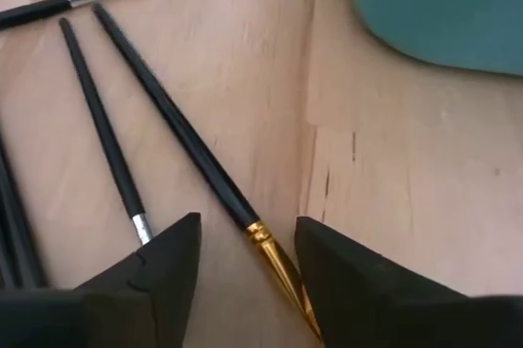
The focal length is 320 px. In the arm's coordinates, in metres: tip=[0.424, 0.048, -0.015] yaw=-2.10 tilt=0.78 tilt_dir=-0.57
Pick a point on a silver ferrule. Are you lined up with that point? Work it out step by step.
Silver ferrule: pixel (140, 222)
Where the gripper would land if lowered straight down: (254, 228)
Offset right in the image ~ -0.039 m
Offset up in the image ~ 0.001 m
Image right, in the arm's axes = (cos(yaw), sin(yaw)) = (cos(-2.10), sin(-2.10)) = (-0.505, -0.863)
Image up, in the arm's axes = (-sin(yaw), cos(yaw)) = (0.863, -0.505)
Move = offset right * image right + offset up * image up = -0.039 * (-0.505, -0.863) + 0.001 * (0.863, -0.505) = (0.021, 0.033) m
Target = tip + move = (0.424, 0.048) + (0.021, 0.033) = (0.445, 0.081) m
Length of the move = sqrt(0.021**2 + 0.033**2) = 0.039 m
Lined up (within 0.02 m)? 0.039 >= 0.02, so no
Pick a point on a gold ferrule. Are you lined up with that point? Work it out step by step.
Gold ferrule: pixel (286, 273)
Where the gripper would land if lowered straight down: (254, 228)
Offset right in the image ~ 0.009 m
Offset up in the image ~ -0.015 m
Image right, in the arm's axes = (cos(yaw), sin(yaw)) = (cos(-2.10), sin(-2.10)) = (-0.505, -0.863)
Image up, in the arm's axes = (-sin(yaw), cos(yaw)) = (0.863, -0.505)
Move = offset right * image right + offset up * image up = 0.009 * (-0.505, -0.863) + (-0.015) * (0.863, -0.505) = (-0.017, 0.000) m
Target = tip + move = (0.424, 0.048) + (-0.017, 0.000) = (0.407, 0.048) m
Length of the move = sqrt((-0.017)**2 + 0.000**2) = 0.017 m
Lined up (within 0.02 m)? 0.017 < 0.02, so yes
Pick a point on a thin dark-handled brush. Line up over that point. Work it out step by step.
Thin dark-handled brush: pixel (119, 167)
Where the gripper would land if lowered straight down: (254, 228)
Offset right in the image ~ -0.047 m
Offset up in the image ~ 0.020 m
Image right, in the arm's axes = (cos(yaw), sin(yaw)) = (cos(-2.10), sin(-2.10)) = (-0.505, -0.863)
Image up, in the arm's axes = (-sin(yaw), cos(yaw)) = (0.863, -0.505)
Move = offset right * image right + offset up * image up = -0.047 * (-0.505, -0.863) + 0.020 * (0.863, -0.505) = (0.041, 0.030) m
Target = tip + move = (0.424, 0.048) + (0.041, 0.030) = (0.465, 0.078) m
Length of the move = sqrt(0.041**2 + 0.030**2) = 0.051 m
Lined up before the move (within 0.02 m)? 0.051 >= 0.02, so no
